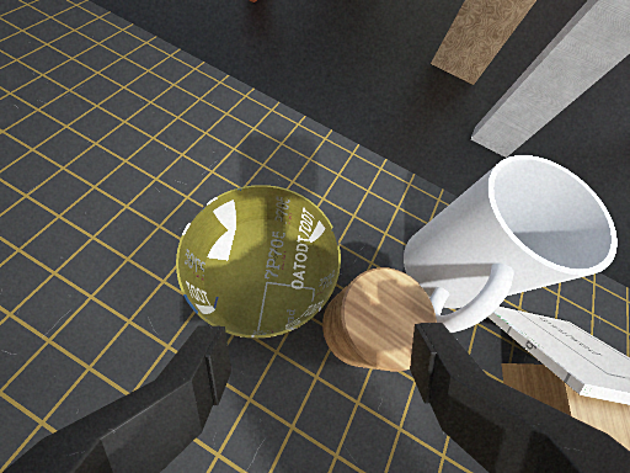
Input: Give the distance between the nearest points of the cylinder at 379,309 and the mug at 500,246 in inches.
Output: 0.2
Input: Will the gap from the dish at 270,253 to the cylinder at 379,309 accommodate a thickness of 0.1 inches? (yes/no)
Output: yes
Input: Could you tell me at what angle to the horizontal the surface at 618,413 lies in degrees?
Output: 0
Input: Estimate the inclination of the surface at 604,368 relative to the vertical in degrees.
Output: 39
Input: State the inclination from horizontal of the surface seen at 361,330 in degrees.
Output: 0
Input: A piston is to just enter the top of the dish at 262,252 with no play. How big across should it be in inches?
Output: 3.8
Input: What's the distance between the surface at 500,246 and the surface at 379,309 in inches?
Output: 2.7
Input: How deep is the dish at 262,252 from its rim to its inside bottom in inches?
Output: 1.5
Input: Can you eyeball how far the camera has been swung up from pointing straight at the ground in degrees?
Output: 25
